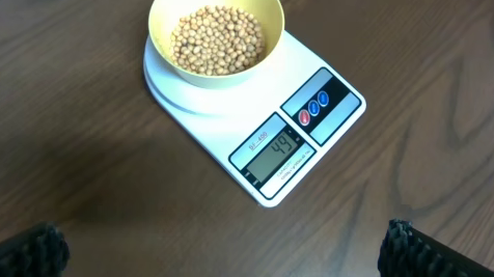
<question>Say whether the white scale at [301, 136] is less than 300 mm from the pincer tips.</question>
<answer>Yes.</answer>
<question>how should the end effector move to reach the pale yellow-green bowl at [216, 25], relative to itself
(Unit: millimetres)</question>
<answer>9 mm to the left, 15 mm up and 269 mm forward in the gripper frame.</answer>
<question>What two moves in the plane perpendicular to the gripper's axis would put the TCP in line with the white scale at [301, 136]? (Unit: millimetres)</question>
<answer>To center the white scale at [301, 136] on the tool axis, the gripper moves 72 mm to the right and 79 mm down.</answer>
